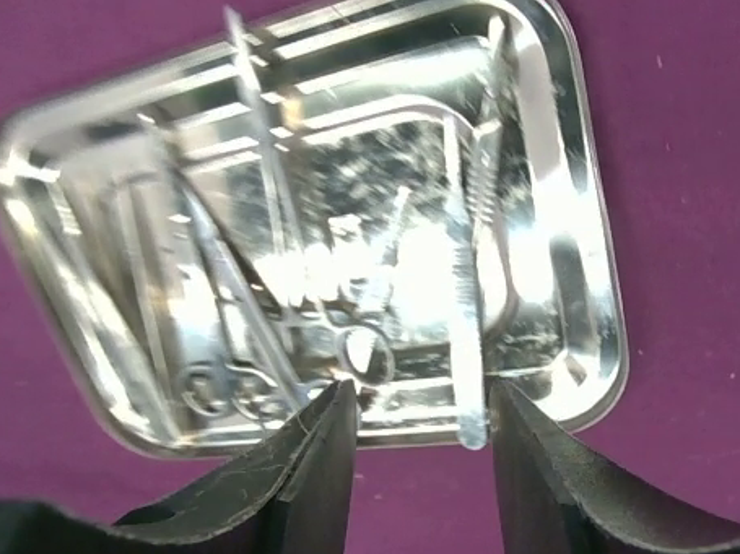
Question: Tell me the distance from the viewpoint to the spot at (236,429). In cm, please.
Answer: 29.4 cm

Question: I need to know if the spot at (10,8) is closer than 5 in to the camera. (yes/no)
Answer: no

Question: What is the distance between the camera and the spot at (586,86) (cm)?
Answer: 19.5 cm

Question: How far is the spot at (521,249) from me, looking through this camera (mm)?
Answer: 221 mm

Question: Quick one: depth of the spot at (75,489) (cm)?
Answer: 35.5 cm

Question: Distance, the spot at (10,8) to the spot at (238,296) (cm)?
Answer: 13.8 cm

